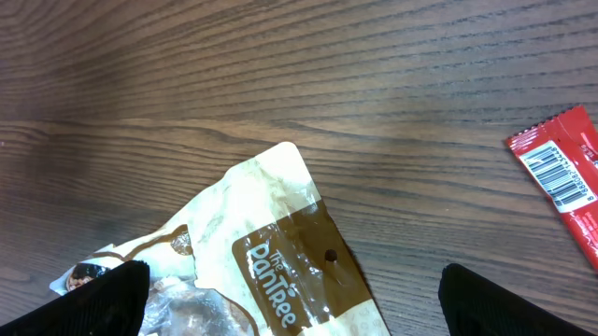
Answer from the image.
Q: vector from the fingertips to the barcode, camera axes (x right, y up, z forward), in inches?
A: (5.0, 1.2, 2.1)
